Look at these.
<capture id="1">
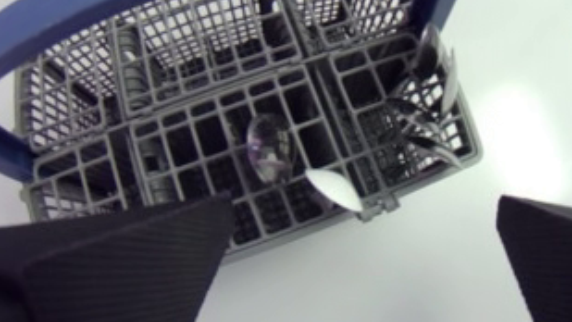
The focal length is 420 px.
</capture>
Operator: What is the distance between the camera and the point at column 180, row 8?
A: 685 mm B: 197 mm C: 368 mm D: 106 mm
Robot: B
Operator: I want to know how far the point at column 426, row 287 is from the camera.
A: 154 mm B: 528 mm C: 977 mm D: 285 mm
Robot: D
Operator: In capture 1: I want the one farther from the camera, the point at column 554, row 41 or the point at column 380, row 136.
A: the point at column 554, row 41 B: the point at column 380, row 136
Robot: A
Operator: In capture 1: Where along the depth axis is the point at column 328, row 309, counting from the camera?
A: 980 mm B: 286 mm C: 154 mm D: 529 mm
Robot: B
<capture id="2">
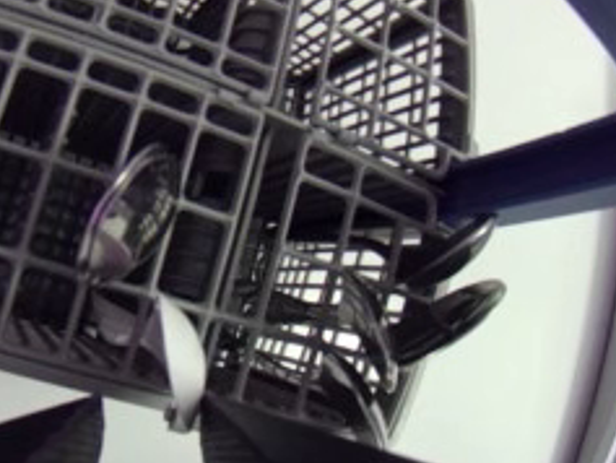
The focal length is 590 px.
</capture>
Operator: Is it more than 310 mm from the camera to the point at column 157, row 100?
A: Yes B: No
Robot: B
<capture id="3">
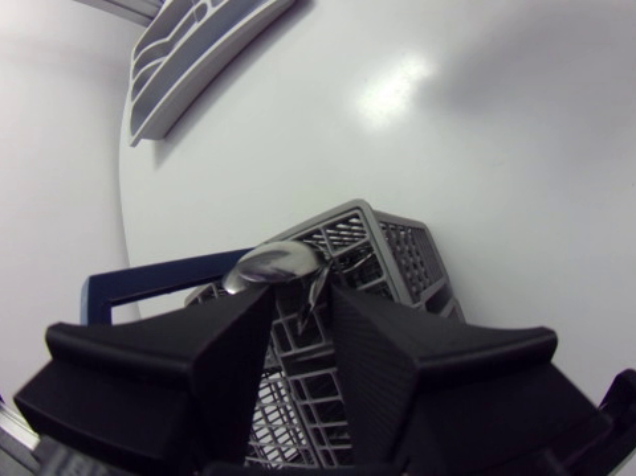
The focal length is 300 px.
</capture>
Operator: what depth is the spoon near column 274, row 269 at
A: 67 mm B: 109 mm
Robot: B
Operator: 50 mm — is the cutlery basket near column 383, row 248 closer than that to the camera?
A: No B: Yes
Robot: A
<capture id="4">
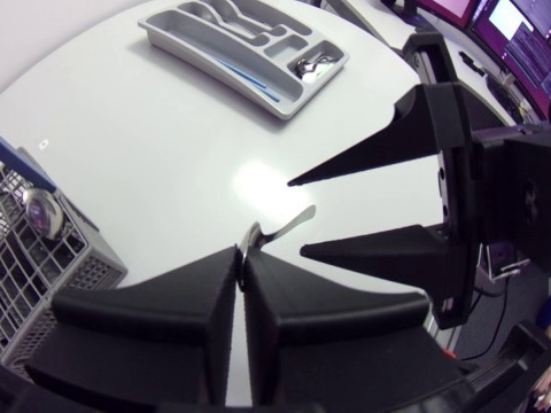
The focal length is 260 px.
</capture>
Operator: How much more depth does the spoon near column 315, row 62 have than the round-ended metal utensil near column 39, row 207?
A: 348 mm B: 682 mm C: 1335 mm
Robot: A
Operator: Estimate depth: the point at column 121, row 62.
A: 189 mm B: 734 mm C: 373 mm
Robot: C
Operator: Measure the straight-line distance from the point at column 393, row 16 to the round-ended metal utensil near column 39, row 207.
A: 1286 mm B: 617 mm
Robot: A
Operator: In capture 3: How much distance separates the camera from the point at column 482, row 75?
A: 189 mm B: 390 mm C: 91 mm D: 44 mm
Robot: A
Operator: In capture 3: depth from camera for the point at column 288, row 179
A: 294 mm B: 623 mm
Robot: A
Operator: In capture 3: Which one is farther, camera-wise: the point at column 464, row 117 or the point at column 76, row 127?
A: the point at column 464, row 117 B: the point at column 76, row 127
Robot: B
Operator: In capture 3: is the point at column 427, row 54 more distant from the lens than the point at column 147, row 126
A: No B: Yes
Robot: A
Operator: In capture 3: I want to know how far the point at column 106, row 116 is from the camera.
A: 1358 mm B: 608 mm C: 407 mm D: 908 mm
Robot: B
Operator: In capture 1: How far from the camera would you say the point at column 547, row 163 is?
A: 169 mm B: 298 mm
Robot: B
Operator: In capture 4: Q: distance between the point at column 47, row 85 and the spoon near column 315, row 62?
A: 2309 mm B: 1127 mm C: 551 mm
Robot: C
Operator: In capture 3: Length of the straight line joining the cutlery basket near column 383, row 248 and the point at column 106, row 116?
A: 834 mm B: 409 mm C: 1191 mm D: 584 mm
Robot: A
